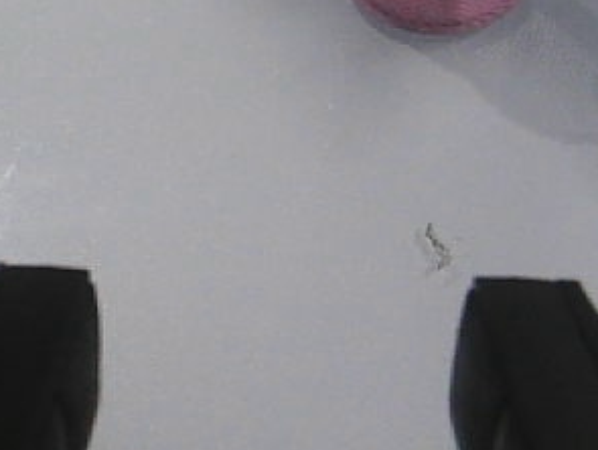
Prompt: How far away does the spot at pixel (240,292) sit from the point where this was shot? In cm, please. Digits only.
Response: 34.9

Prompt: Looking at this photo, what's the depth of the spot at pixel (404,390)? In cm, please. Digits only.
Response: 33.4

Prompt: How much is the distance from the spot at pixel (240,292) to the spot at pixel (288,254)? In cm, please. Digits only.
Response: 2.2

